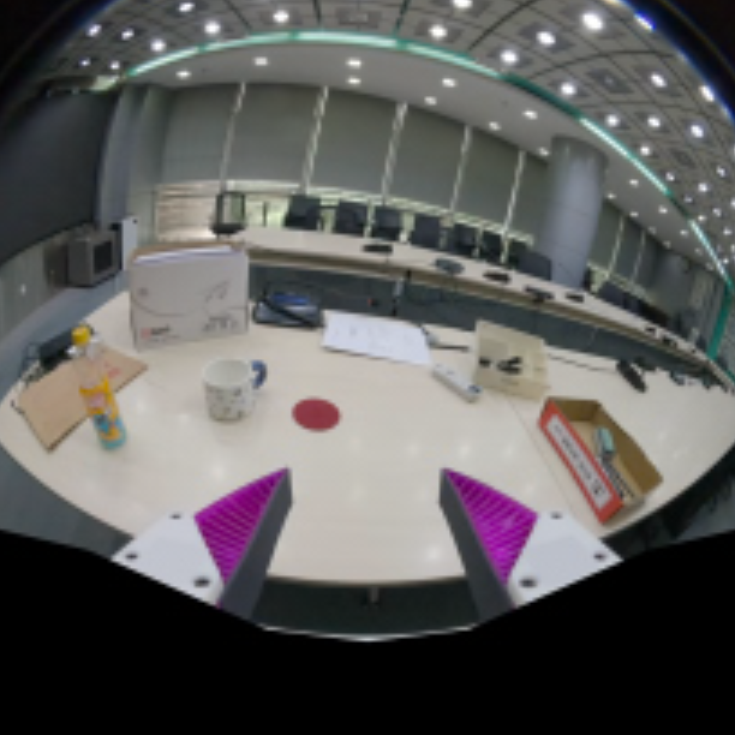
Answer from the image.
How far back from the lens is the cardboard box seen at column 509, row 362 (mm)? approximately 728 millimeters
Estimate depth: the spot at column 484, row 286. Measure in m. approximately 2.030 meters
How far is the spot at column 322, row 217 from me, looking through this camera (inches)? approximately 186.3 inches
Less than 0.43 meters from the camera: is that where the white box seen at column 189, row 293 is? no
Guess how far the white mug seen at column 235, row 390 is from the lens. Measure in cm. approximately 49.4 centimeters
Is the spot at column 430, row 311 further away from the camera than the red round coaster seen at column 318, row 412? yes
